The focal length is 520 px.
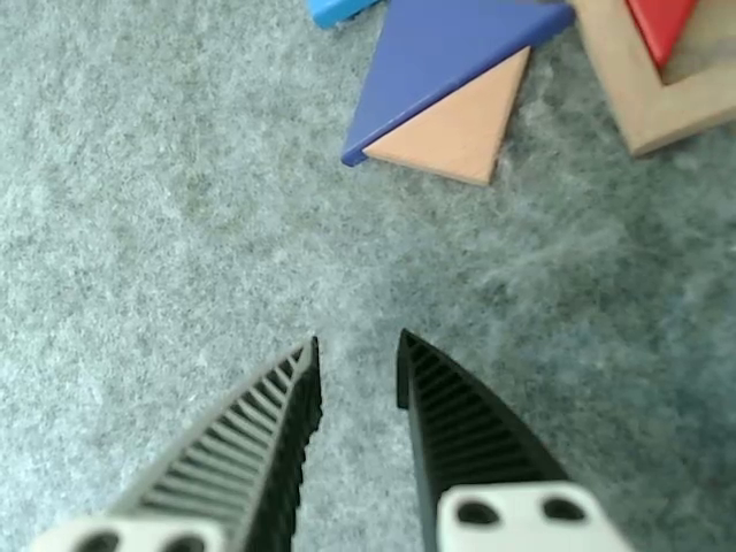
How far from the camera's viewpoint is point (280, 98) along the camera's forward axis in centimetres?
16.5

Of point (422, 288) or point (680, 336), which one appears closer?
point (680, 336)

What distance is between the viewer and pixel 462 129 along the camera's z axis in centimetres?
13.1

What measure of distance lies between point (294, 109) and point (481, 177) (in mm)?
67

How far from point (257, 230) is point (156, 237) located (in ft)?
0.142

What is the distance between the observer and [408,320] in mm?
143

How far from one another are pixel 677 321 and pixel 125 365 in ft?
0.569

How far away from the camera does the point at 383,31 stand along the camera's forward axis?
0.141 m

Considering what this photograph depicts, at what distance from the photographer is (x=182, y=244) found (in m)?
0.180

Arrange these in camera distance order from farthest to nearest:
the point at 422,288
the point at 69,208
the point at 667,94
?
the point at 69,208
the point at 422,288
the point at 667,94

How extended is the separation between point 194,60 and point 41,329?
0.400 ft

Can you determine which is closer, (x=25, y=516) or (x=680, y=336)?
(x=680, y=336)

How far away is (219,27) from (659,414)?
0.175 metres

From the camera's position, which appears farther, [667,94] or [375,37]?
[375,37]

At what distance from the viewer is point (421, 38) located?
0.447 ft

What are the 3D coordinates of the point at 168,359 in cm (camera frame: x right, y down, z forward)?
(-6.8, 2.8, 18.0)

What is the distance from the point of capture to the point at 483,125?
0.129 meters

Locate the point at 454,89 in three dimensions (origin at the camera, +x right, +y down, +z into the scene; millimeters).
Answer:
(23, -48, 132)

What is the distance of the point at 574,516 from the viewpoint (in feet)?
0.238

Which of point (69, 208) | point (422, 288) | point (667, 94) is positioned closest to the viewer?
point (667, 94)

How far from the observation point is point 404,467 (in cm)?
14.2

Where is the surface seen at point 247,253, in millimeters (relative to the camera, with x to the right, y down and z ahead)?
(-38, -8, 167)

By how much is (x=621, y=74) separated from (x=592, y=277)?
0.046 metres
